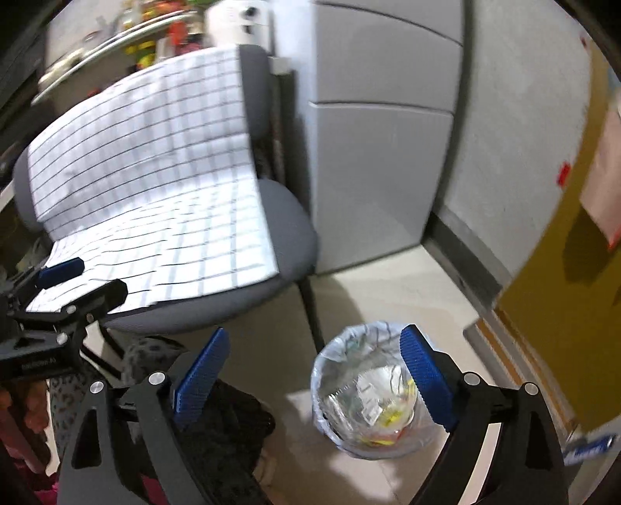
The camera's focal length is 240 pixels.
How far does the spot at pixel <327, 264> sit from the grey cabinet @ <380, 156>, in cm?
42.3 cm.
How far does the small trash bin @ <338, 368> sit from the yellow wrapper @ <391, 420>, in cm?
15.7 cm.
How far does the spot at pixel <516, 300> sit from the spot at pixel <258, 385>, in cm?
89.2 cm.
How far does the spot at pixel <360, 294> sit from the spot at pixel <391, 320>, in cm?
14.7 cm.
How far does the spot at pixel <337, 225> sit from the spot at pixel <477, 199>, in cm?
54.4 cm.
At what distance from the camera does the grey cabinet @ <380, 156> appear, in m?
0.620 m.
